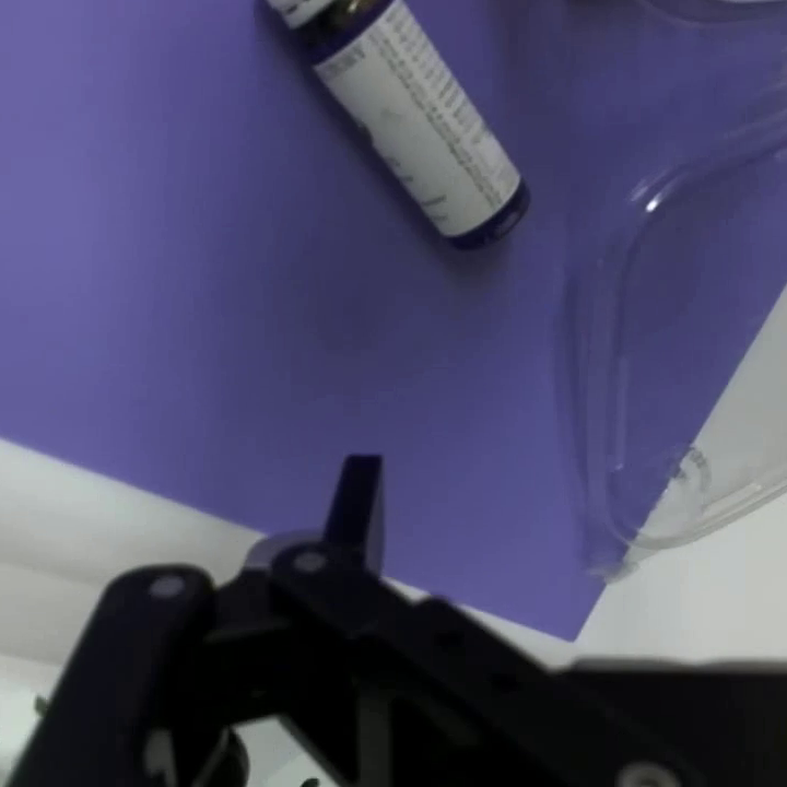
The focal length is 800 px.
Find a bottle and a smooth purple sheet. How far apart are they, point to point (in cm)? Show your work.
Bottle: pixel (377, 63), depth ≈ 16.8 cm
Smooth purple sheet: pixel (91, 247), depth ≈ 17.6 cm
Difference in the image plane ≈ 7.3 cm
Depth difference = 17.6 - 16.8 = 0.8 cm
Total distance = sqrt(difference in the image plane^2 + depth difference^2) = sqrt(7.3^2 + 0.8^2) = 7.3 cm
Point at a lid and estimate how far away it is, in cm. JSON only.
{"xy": [751, 351], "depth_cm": 27.7}
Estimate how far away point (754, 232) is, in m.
0.262
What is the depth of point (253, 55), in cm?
17.9
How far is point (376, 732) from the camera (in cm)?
9.7
